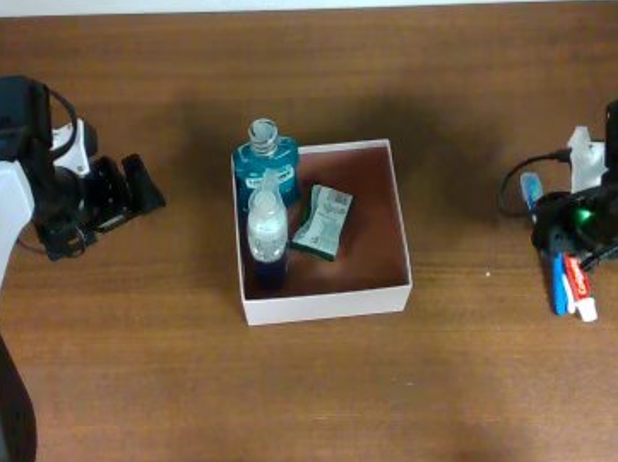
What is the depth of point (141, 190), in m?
0.81
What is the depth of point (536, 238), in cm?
89.6
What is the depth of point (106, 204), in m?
0.80
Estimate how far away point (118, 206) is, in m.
0.80
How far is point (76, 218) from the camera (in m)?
0.78
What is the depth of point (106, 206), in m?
0.80
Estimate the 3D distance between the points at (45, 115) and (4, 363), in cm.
32.2
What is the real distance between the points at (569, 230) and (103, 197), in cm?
48.4
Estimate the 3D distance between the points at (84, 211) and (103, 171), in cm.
5.0
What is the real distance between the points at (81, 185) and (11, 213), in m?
0.18
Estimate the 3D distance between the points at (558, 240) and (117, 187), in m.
0.46
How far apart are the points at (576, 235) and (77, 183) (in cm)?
51.0
